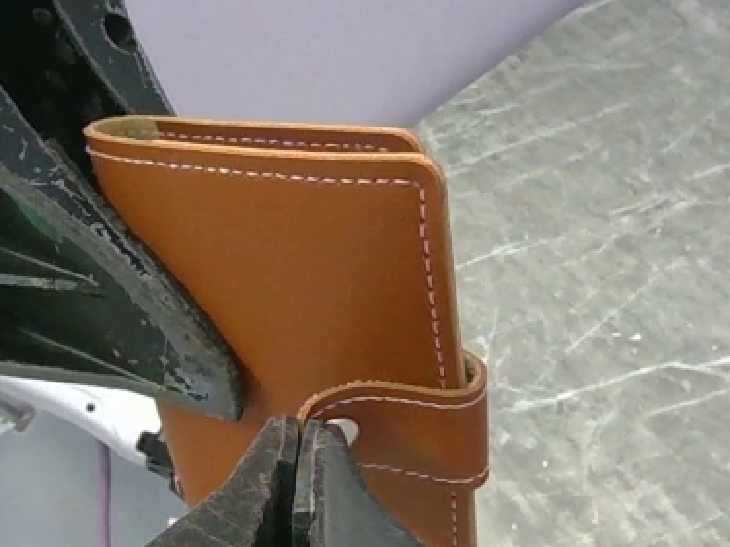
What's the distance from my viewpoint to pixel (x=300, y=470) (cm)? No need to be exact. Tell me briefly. The depth of pixel (x=300, y=470) is 12 cm.
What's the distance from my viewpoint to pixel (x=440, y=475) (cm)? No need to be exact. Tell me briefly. The depth of pixel (x=440, y=475) is 15 cm.
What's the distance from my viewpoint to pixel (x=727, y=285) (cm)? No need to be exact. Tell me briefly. The depth of pixel (x=727, y=285) is 54 cm.
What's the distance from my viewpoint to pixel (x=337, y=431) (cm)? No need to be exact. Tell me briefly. The depth of pixel (x=337, y=431) is 14 cm.
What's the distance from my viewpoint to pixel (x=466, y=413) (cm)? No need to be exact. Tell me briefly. The depth of pixel (x=466, y=413) is 14 cm.
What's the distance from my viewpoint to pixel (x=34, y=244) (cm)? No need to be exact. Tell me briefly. The depth of pixel (x=34, y=244) is 17 cm.
